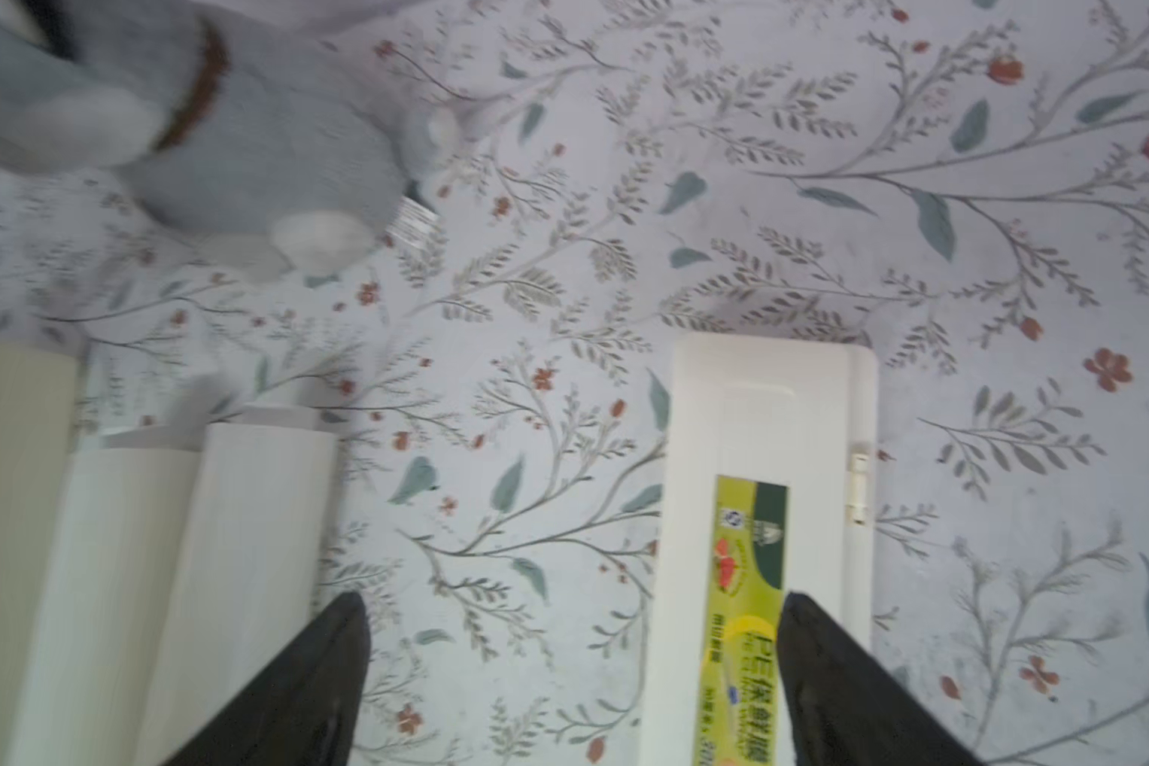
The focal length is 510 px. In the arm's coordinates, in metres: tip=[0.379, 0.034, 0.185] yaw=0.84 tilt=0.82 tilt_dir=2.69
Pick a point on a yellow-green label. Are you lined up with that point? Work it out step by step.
Yellow-green label: pixel (742, 702)
Going straight down, the gripper lands at: (665, 565)
Offset right in the picture ≈ 0.028 m
Offset up in the picture ≈ -0.046 m
Picture right, in the arm's axes = (cos(yaw), sin(yaw)) = (cos(0.84), sin(0.84)) = (0.667, 0.745)
Picture up, in the arm's axes = (-sin(yaw), cos(yaw)) = (-0.745, 0.667)
Move = offset right × picture right + offset up × picture up = 0.028 × (0.667, 0.745) + (-0.046) × (-0.745, 0.667) = (0.053, -0.010) m
New position = tip + move = (0.379, 0.034) + (0.053, -0.010) = (0.432, 0.024) m
Distance to move = √(0.053² + (-0.010)²) = 0.054 m
Lined up (within 0.02 m)? 0.054 ≥ 0.02, so no
